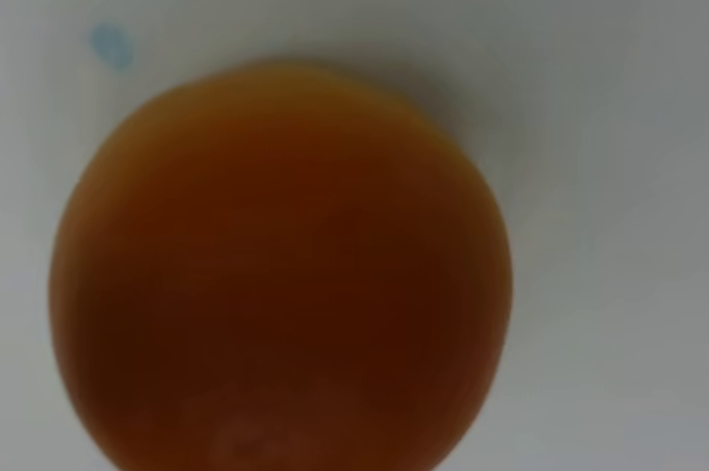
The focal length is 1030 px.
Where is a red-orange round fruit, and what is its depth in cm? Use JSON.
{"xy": [279, 279], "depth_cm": 12.6}
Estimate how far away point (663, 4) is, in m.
0.161
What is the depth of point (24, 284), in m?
0.175
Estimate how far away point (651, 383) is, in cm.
18.2
